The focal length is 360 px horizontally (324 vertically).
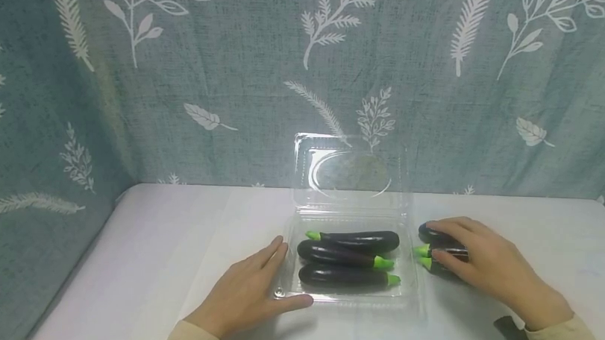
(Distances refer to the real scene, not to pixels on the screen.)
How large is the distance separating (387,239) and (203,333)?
1.088 feet

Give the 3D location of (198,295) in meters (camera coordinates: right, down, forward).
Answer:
(-0.164, 0.223, 0.604)

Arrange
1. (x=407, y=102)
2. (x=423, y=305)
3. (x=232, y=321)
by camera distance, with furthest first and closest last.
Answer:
(x=407, y=102) > (x=423, y=305) > (x=232, y=321)

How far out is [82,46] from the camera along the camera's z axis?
59.2cm

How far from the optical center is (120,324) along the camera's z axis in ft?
1.862

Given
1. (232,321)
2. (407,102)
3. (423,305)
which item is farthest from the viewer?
(407,102)

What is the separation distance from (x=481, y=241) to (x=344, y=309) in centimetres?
24.3

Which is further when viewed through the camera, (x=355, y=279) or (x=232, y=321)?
(x=355, y=279)

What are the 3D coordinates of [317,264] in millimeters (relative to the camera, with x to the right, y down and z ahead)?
(25, 174, 608)

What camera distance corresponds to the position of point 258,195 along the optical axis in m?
0.761

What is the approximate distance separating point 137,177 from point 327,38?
51.0cm

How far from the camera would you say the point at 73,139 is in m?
0.582

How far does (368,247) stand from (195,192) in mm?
383

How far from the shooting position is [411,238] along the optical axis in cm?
64.0

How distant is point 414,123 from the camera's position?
2.207ft

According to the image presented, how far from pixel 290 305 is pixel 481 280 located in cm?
25.4

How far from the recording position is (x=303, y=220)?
680 millimetres

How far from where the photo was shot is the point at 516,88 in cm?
60.4

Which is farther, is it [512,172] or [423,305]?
[512,172]

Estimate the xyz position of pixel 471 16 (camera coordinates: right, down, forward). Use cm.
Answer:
(26.6, -26.9, 54.2)

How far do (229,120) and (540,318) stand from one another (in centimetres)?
59.6

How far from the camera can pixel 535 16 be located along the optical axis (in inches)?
20.98

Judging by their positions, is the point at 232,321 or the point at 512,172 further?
the point at 512,172
